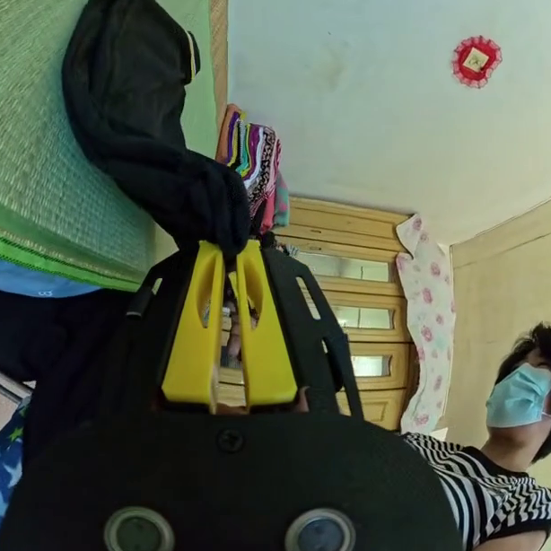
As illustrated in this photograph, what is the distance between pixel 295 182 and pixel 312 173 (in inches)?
6.95

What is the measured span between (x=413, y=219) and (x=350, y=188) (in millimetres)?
773

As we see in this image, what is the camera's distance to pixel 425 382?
1.761 m

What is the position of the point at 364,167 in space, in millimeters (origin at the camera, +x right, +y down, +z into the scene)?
(628, -712, 1578)

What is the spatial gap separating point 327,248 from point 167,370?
6.374 feet

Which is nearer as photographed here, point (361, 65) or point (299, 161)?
point (361, 65)

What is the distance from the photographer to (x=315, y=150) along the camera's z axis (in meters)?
1.435

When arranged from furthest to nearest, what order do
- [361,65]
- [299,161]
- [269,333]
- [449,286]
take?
[449,286]
[299,161]
[361,65]
[269,333]

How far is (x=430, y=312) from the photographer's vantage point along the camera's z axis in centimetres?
197.9

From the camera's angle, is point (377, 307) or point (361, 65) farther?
point (377, 307)

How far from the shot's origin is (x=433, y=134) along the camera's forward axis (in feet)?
3.834

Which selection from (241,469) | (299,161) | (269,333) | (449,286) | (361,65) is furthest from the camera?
(449,286)

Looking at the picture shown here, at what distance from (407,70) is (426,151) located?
660 millimetres

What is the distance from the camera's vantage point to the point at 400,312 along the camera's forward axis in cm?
202.3

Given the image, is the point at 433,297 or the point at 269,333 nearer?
the point at 269,333

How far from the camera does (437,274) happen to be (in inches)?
83.40

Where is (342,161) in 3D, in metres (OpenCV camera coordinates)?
(0.456, -0.728, 1.524)

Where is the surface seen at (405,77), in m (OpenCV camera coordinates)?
(0.620, -0.838, 0.832)

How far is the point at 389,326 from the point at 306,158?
1.469 m

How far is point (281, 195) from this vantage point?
152.1 centimetres

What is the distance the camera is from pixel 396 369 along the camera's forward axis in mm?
1958

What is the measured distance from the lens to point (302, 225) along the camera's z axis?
1.939 m

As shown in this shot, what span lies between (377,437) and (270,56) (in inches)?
46.71
